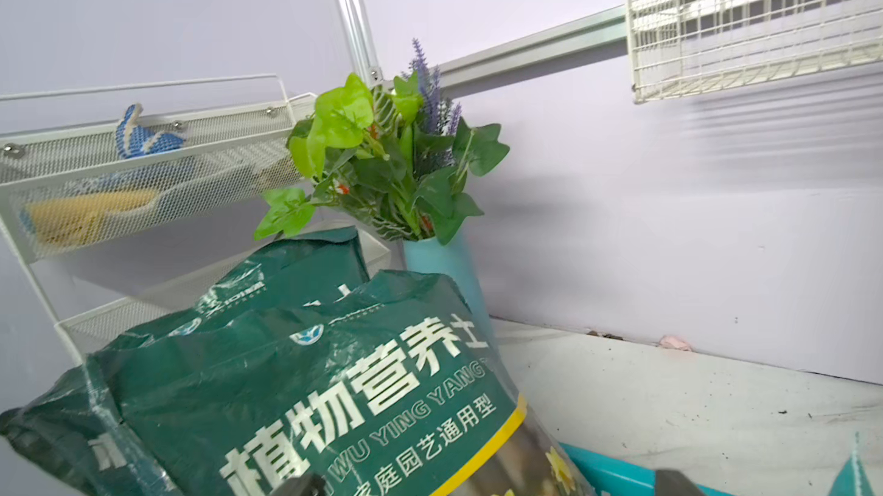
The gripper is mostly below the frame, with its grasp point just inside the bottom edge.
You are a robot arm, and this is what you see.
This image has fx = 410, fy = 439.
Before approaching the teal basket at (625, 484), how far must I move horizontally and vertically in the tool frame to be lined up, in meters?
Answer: right: 0.09 meters; down: 0.15 meters
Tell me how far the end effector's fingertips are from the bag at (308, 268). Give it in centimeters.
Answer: about 25 centimeters
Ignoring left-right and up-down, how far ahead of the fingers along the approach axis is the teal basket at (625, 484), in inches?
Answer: about 5 inches
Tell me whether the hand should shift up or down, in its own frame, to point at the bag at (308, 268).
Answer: down
